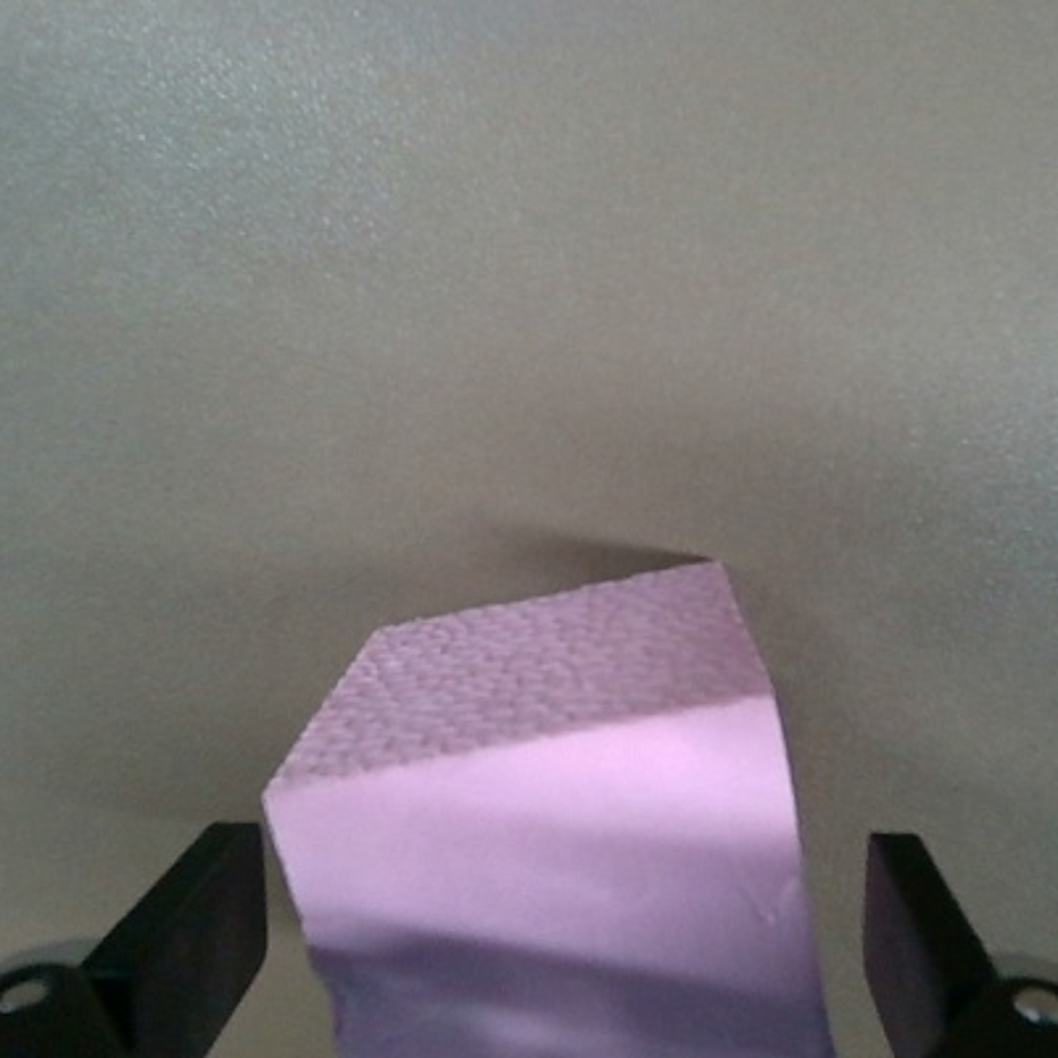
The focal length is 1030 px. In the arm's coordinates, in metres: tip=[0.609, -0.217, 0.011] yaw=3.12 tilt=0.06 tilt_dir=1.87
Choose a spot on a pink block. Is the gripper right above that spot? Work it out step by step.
Pink block: at (531, 808)
Going straight down, the gripper lands at: (566, 883)
Gap right in the image ~ -0.001 m
Gap up in the image ~ 0.033 m
Image right, in the arm's axes = (cos(yaw), sin(yaw)) = (cos(3.12), sin(3.12)) = (-1.000, 0.022)
Image up, in the arm's axes = (-sin(yaw), cos(yaw)) = (-0.022, -1.000)
Move = gap right * image right + gap up * image up = -0.001 * (-1.000, 0.022) + 0.033 * (-0.022, -1.000) = (0.000, -0.033) m
Goal = tip + move = (0.609, -0.217) + (0.000, -0.033) = (0.609, -0.250) m
Distance to move = sqrt(0.000**2 + (-0.033)**2) = 0.033 m
Lined up (within 0.02 m)? 0.033 >= 0.02, so no
